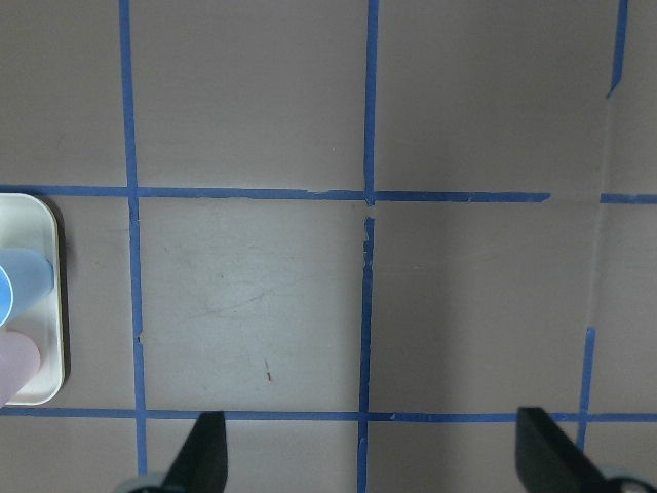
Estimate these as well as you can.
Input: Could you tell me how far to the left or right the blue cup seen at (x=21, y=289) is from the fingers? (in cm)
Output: 29.6 to the left
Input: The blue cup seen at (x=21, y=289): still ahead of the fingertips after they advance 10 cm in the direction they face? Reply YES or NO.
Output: YES.
